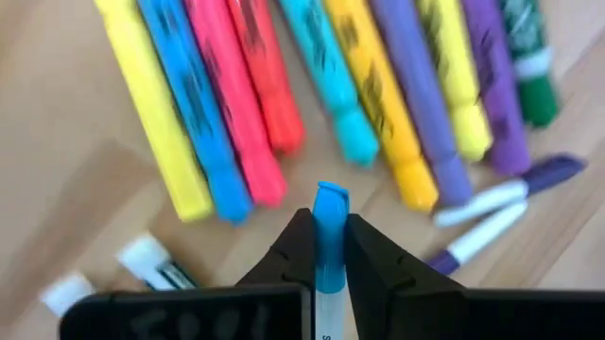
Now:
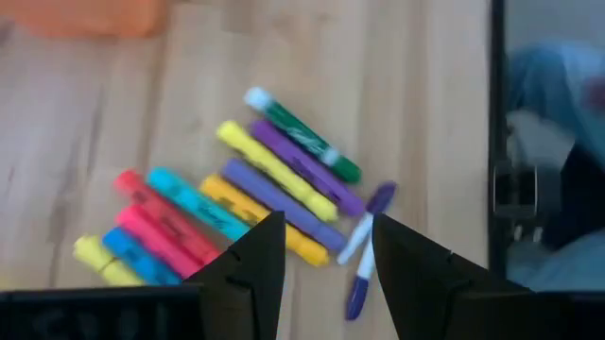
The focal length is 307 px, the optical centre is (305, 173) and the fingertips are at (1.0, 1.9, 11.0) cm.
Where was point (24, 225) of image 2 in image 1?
out of view
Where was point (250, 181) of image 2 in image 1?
[403, 26]
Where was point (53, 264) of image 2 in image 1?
out of view
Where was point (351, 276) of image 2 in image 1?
[435, 249]
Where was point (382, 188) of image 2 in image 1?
[564, 158]
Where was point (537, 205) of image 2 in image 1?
out of view
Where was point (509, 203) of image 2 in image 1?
out of view
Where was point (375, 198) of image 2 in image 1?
[547, 167]
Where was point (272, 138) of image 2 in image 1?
out of view
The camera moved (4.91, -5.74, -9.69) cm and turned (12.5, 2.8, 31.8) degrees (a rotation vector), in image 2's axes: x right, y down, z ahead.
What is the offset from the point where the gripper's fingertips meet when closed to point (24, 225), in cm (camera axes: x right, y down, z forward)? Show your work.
Same point in image 1: out of view, so can't triangulate
Depth by eye ≈ 23.4 cm
Right of the camera ≈ -21.7 cm
Down from the camera ≈ 4.0 cm
Offset = (right, down, depth) - fingertips = (-21.7, 4.0, 23.4) - (1.0, 1.9, 11.0) = (-22.7, 2.1, 12.4) cm
If I closed now, would that point be between the fingertips? no
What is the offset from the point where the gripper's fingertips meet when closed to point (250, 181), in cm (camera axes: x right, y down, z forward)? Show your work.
Same point in image 1: (403, 26)
Lens distortion: small
Corrected for the turn = (403, 26) rotated by (-12.5, -2.8, -31.8) degrees = (314, 77)
Parallax in y = 77 - 181 = -104 px
Pixels from centre = 77 - 173 = -96 px
Depth = (focal length * move down - pixels from centre * move ahead) / parallax = (307 * (-5.74) - (-96) * (-9.69)) / (-104) = (-1762.18 - 930.24) / (-104) = -2692.42 / (-104) = 25.9 cm
Right of the camera = (x - centre x) * depth / focal length = (250 - 305) * 25.9 / 307 = -4.6 cm
Down from the camera = (y - centre y) * depth / focal length = (181 - 173) * 25.9 / 307 = 0.7 cm
Offset = (right, down, depth) - fingertips = (-4.6, 0.7, 25.9) - (1.0, 1.9, 11.0) = (-5.6, -1.2, 14.9) cm
If I closed now, would that point be between the fingertips? no
